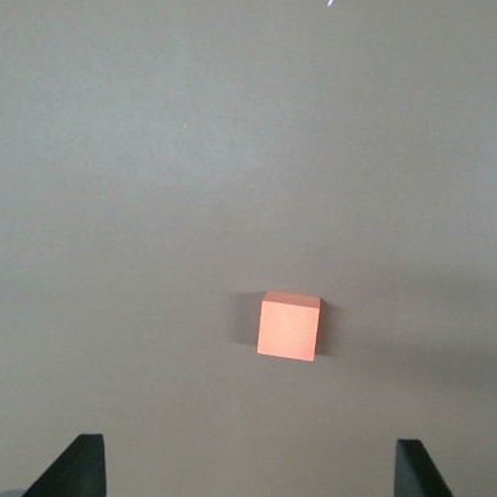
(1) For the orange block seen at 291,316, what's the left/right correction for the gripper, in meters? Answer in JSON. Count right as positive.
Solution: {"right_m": 0.020}
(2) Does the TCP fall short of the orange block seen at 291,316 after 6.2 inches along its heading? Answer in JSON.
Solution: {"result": true}
